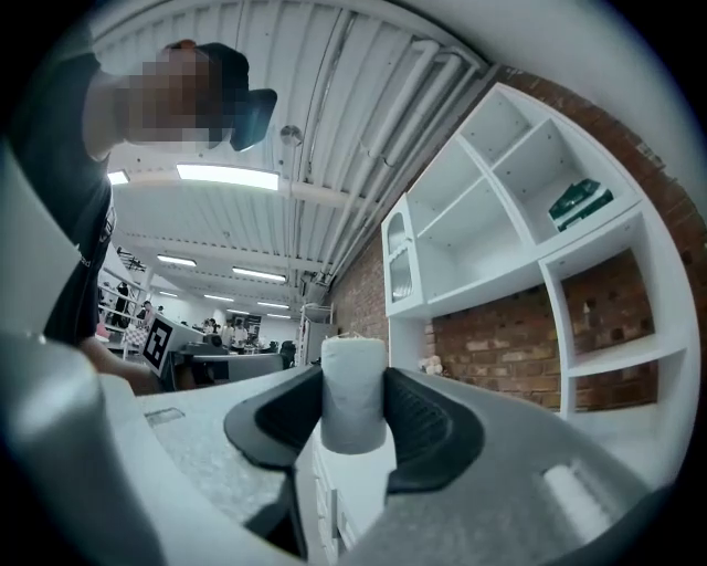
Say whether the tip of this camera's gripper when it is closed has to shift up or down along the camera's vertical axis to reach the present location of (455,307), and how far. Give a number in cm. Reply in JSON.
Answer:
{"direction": "down", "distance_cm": 4.9}

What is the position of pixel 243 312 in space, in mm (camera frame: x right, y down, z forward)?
(-3071, 766, 4212)

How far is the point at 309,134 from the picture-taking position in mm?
1352

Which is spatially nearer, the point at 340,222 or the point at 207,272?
the point at 340,222

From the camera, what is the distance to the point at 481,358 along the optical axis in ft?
2.040

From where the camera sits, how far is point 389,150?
4.018 ft

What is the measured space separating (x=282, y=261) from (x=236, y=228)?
1146mm

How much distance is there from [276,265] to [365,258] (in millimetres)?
2102

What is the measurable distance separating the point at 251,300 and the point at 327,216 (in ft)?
11.137

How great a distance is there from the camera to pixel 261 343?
4055 millimetres

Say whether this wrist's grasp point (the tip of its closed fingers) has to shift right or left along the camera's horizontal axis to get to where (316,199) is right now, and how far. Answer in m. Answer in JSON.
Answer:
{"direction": "left", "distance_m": 0.459}

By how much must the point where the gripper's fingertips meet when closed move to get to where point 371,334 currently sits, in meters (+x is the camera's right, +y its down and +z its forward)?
(0.217, 0.499, 1.720)

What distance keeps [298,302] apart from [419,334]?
4.162 metres

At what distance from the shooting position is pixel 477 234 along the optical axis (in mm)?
662

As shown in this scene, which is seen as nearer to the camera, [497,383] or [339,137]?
[497,383]

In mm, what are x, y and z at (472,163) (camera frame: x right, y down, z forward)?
(573, -587, 602)

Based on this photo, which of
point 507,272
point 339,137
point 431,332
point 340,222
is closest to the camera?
point 507,272

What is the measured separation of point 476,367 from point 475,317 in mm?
235

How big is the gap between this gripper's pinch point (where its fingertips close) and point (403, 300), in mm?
706

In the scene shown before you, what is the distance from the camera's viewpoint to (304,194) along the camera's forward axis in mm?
1909

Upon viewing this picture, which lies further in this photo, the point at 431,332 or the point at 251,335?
the point at 251,335

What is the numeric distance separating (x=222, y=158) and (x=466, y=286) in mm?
2676

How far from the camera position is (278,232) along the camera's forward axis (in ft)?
9.270

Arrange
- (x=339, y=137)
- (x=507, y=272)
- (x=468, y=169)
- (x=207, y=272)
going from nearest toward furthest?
(x=507, y=272) < (x=468, y=169) < (x=339, y=137) < (x=207, y=272)

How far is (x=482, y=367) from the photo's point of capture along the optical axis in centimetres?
60.5

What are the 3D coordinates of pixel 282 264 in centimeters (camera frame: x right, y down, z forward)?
(-153.0, -43.9, 346.5)

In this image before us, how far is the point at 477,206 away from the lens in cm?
53.0
